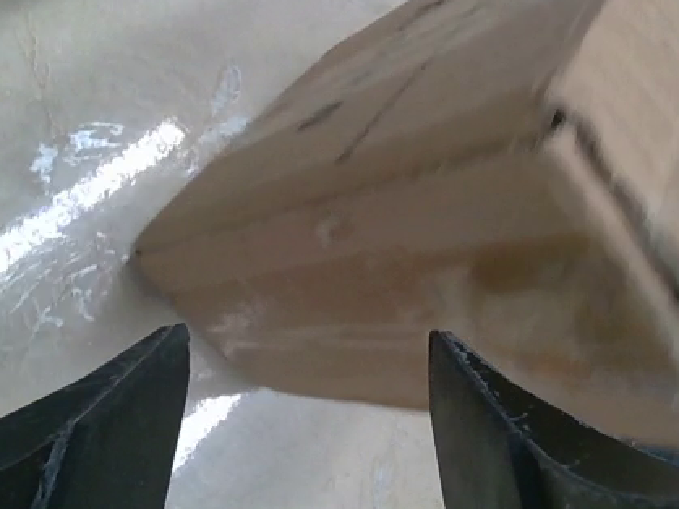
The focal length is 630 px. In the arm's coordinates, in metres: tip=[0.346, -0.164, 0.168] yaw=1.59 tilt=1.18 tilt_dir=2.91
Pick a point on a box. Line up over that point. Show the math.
Box: pixel (559, 162)
Going straight down, the gripper lands at: (135, 373)
Error right in the picture: about 0.019 m
Error up in the picture: about 0.028 m
Picture right, in the arm's axes = (cos(yaw), sin(yaw)) = (cos(1.59), sin(1.59)) = (-0.019, 1.000)
Picture up, in the arm's axes = (-sin(yaw), cos(yaw)) = (-1.000, -0.019)
Move = error right * picture right + error up * picture up = 0.019 * (-0.019, 1.000) + 0.028 * (-1.000, -0.019) = (-0.028, 0.018) m
New position = tip + move = (0.346, -0.164) + (-0.028, 0.018) = (0.318, -0.146) m
Length of the move = sqrt((-0.028)^2 + 0.018^2) = 0.033 m
Lined up already (within 0.02 m)? 0.033 >= 0.02, so no
